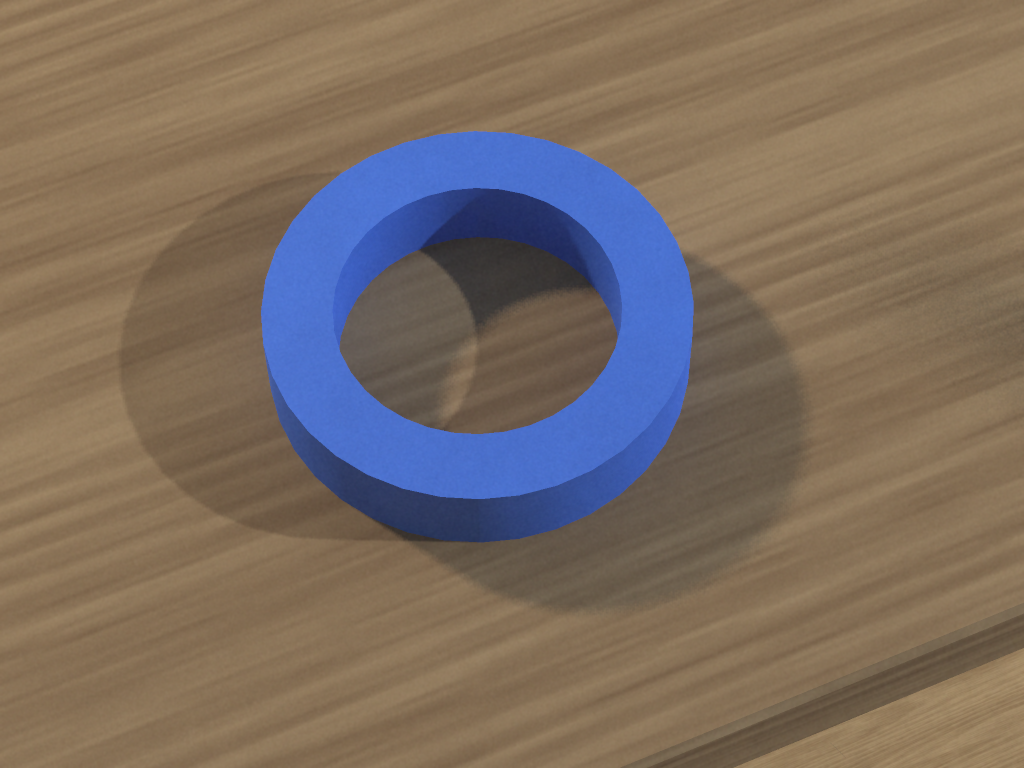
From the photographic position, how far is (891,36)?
788 mm

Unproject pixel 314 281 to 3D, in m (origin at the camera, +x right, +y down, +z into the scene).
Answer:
(-0.052, -0.027, 0.718)

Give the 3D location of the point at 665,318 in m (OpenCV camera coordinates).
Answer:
(0.040, -0.017, 0.712)

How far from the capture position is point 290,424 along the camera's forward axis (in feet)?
2.32

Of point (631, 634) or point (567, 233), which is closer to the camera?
point (631, 634)

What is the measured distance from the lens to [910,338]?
736 millimetres

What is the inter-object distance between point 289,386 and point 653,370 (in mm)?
94

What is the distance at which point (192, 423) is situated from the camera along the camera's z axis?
2.377ft

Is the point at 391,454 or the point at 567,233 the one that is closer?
the point at 391,454

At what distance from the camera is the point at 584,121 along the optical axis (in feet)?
2.54

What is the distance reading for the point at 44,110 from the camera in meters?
0.78

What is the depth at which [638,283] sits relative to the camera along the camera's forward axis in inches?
28.24

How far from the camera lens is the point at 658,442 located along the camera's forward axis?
71.3cm

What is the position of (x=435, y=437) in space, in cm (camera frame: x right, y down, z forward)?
(-2.0, 1.4, 69.4)

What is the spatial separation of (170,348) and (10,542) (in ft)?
0.23

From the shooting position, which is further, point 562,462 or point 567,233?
point 567,233

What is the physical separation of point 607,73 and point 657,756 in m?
0.21

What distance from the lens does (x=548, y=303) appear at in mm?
743

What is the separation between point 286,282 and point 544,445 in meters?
0.08

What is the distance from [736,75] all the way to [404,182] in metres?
0.11

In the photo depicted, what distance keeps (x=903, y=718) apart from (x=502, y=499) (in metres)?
0.91
